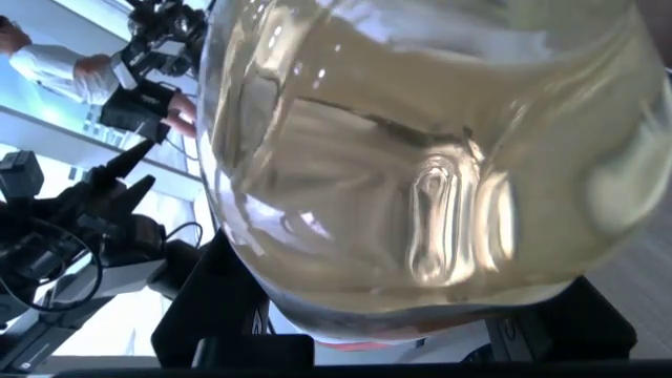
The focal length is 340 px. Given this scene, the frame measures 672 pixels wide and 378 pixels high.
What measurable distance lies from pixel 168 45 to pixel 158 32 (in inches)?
1.90

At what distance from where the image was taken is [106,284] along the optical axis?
0.403 m

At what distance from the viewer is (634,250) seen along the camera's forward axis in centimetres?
32.8

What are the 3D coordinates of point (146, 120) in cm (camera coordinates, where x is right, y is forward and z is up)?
(-88.1, 159.1, 30.4)

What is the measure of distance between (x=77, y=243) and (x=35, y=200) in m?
0.062

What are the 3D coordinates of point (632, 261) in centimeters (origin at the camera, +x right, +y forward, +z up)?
(28.5, 32.6, -7.4)

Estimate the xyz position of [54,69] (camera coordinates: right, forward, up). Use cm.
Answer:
(-104.6, 126.4, 42.9)

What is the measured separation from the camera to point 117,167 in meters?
0.399

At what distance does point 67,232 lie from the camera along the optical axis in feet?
1.201

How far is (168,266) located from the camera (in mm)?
445

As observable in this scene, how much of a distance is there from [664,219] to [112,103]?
179.6 cm

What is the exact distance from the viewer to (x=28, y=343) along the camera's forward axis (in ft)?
1.414

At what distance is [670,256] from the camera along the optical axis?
31.0 centimetres

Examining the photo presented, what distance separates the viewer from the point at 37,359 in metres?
0.442

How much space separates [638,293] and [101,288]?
1.854 ft

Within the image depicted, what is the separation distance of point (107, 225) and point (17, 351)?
0.242 m

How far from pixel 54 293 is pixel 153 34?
86.6 cm

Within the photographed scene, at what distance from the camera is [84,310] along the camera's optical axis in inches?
17.03
